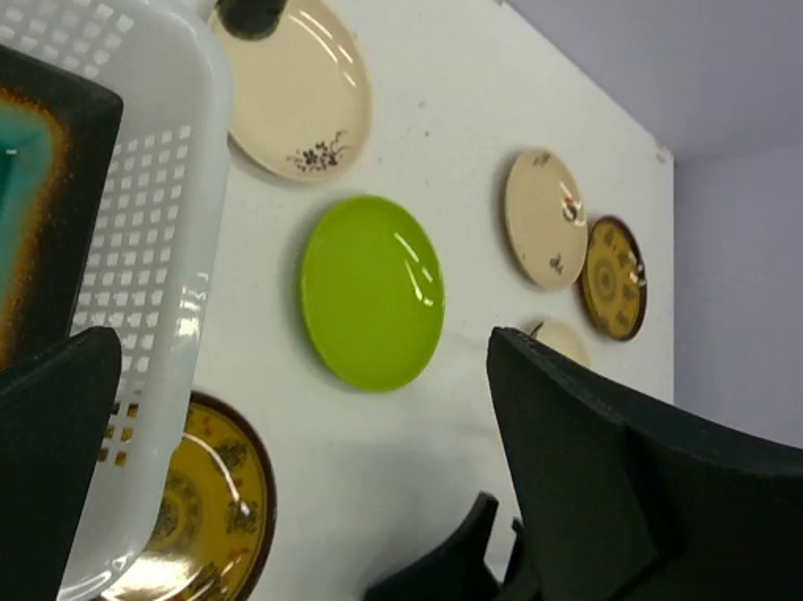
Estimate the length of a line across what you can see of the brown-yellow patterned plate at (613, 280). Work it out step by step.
Physical size: about 14.6 cm
Edges: (613, 217), (613, 337)
Size in the image = 337 - 217 = 120 px
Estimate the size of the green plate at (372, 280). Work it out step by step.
Physical size: about 14.6 cm
Edges: (373, 197), (373, 389)
Size in the image = 389 - 197 = 192 px
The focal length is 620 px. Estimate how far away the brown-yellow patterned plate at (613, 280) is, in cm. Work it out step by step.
Distance = focal length * physical size / size in the image = 620 * 14.6 / 120 = 75.4 cm
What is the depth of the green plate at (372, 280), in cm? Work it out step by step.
Distance = focal length * physical size / size in the image = 620 * 14.6 / 192 = 47.1 cm
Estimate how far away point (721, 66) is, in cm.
71.0
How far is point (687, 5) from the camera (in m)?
0.626
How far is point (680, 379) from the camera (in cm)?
85.3
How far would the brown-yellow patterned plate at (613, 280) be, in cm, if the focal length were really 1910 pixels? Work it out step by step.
Distance = focal length * physical size / size in the image = 1910 * 14.6 / 120 = 232.4 cm
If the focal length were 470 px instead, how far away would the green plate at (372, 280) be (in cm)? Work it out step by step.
Distance = focal length * physical size / size in the image = 470 * 14.6 / 192 = 35.7 cm
